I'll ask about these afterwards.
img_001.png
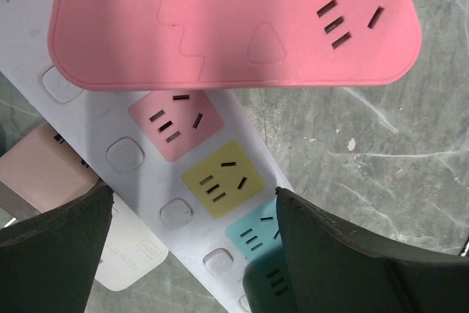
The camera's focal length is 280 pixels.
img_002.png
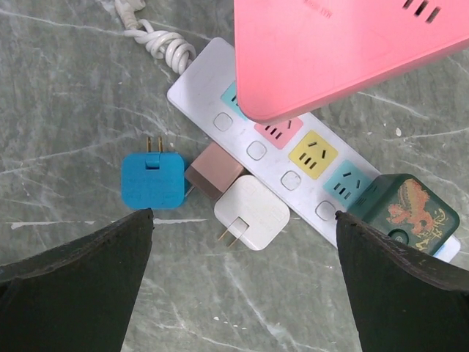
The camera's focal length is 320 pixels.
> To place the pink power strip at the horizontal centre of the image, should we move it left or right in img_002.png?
Left.
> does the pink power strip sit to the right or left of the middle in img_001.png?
Left.
